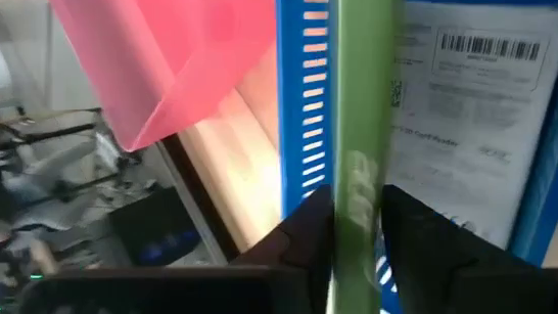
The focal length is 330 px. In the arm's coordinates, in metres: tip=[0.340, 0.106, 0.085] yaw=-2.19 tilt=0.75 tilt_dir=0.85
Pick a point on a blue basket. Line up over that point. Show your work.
Blue basket: at (305, 87)
Going straight down, the gripper lands at: (447, 152)
Error right in the picture ≈ -0.050 m
Error up in the picture ≈ 0.031 m
Picture right, in the arm's axes = (cos(yaw), sin(yaw)) = (cos(-2.19), sin(-2.19)) = (-0.580, -0.814)
Picture up, in the arm's axes = (-sin(yaw), cos(yaw)) = (0.814, -0.580)
Move = error right × picture right + error up × picture up = -0.050 × (-0.580, -0.814) + 0.031 × (0.814, -0.580) = (0.054, 0.023) m
New position = tip + move = (0.340, 0.106) + (0.054, 0.023) = (0.394, 0.129) m
Length of the move = √(0.054² + 0.023²) = 0.059 m
Lined up already (within 0.02 m)? 0.059 ≥ 0.02, so no
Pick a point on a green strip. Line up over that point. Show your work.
Green strip: at (359, 107)
Going straight down, the gripper lands at: (447, 152)
Error right in the picture ≈ 0.016 m (measured parallel to the ground, though from here the point appears left of the landing spot)
Error up in the picture ≈ 0.035 m
Picture right, in the arm's axes = (cos(yaw), sin(yaw)) = (cos(-2.19), sin(-2.19)) = (-0.580, -0.814)
Picture up, in the arm's axes = (-sin(yaw), cos(yaw)) = (0.814, -0.580)
Move = error right × picture right + error up × picture up = 0.016 × (-0.580, -0.814) + 0.035 × (0.814, -0.580) = (0.019, -0.033) m
New position = tip + move = (0.340, 0.106) + (0.019, -0.033) = (0.359, 0.073) m
Length of the move = √(0.019² + (-0.033)²) = 0.038 m
Lined up already (within 0.02 m)? 0.038 ≥ 0.02, so no
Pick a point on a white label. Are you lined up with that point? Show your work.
White label: at (468, 107)
Going straight down, the gripper lands at: (447, 152)
Error right in the picture ≈ 0.007 m
Error up in the picture ≈ 0.022 m
Picture right, in the arm's axes = (cos(yaw), sin(yaw)) = (cos(-2.19), sin(-2.19)) = (-0.580, -0.814)
Picture up, in the arm's axes = (-sin(yaw), cos(yaw)) = (0.814, -0.580)
Move = error right × picture right + error up × picture up = 0.007 × (-0.580, -0.814) + 0.022 × (0.814, -0.580) = (0.014, -0.018) m
New position = tip + move = (0.340, 0.106) + (0.014, -0.018) = (0.354, 0.088) m
Length of the move = √(0.014² + (-0.018)²) = 0.023 m
Lined up (within 0.02 m)? 0.023 ≥ 0.02, so no
